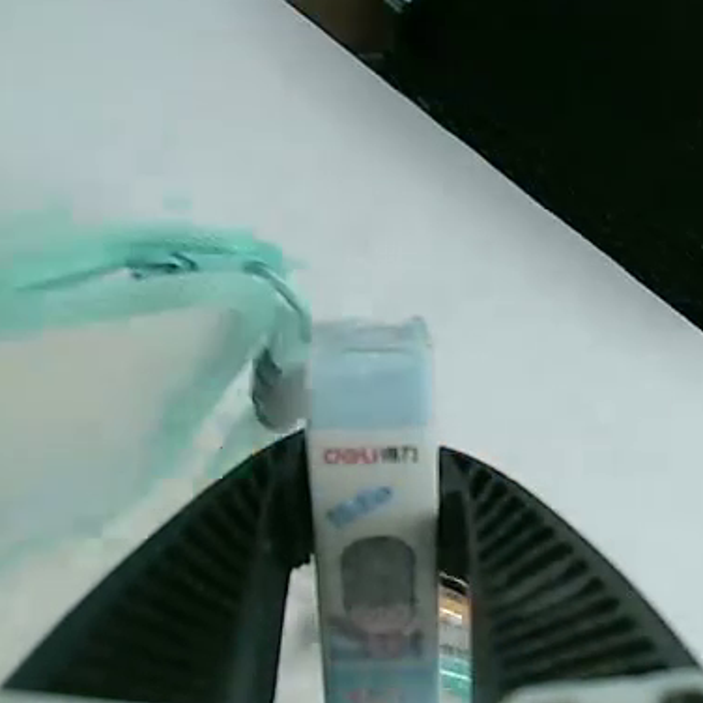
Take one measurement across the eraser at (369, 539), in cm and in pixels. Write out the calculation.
True span: about 1.8 cm
Edge pixels: (315, 543), (436, 536)
Span in pixels = sqrt((436 - 315)^2 + (543 - 536)^2) = 121 px
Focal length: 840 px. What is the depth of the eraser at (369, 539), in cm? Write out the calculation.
Distance from the camera = focal length * true span / span in pixels = 840 * 1.8 / 121 = 12.5 cm
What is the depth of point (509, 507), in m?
0.120
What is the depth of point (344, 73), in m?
0.527
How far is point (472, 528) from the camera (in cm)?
11.6
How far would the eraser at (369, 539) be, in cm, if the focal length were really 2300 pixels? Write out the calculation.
Distance from the camera = focal length * true span / span in pixels = 2300 * 1.8 / 121 = 34.2 cm
